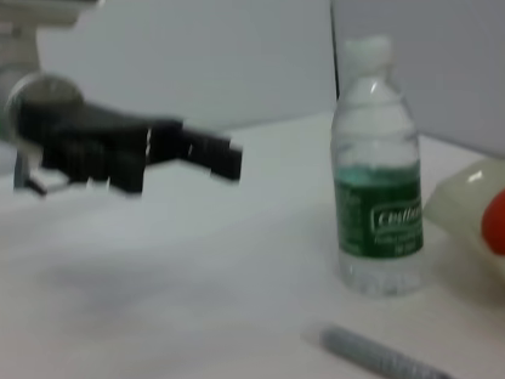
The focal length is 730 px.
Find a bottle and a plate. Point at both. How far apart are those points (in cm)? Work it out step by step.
Bottle: pixel (375, 186), depth ≈ 48.7 cm
Plate: pixel (476, 202), depth ≈ 56.1 cm
Difference across the image ≈ 9.5 cm
Depth difference = 56.1 - 48.7 = 7.4 cm
Distance = √(difference across the image² + depth difference²) = √(9.5² + 7.4²) = 12.0 cm
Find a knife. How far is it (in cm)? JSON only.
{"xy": [385, 361], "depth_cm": 41.3}
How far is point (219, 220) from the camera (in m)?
0.679
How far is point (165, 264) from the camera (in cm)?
59.6
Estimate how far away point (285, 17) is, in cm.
100.2
